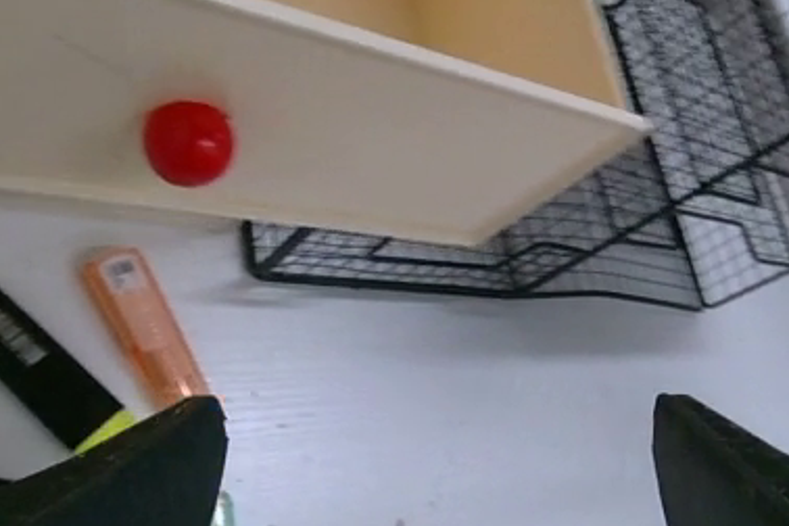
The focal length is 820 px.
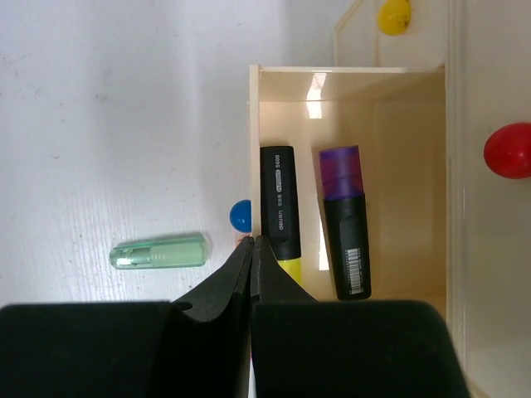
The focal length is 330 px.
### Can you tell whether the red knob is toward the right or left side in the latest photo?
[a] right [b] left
a

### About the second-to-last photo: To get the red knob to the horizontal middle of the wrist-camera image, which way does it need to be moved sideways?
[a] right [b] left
a

